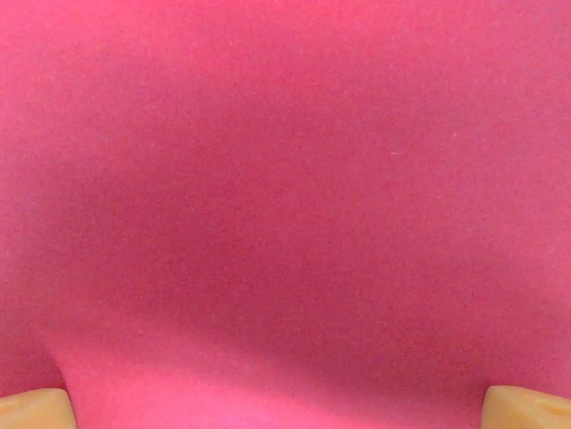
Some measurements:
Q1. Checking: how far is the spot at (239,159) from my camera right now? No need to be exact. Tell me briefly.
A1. Depth: 8 cm.

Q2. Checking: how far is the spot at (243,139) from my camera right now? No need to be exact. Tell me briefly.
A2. Depth: 7 cm.

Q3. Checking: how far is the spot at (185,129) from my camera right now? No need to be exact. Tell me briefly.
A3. Depth: 7 cm.

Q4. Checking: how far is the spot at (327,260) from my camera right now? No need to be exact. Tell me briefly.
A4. Depth: 8 cm.

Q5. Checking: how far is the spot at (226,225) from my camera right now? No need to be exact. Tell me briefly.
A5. Depth: 8 cm.

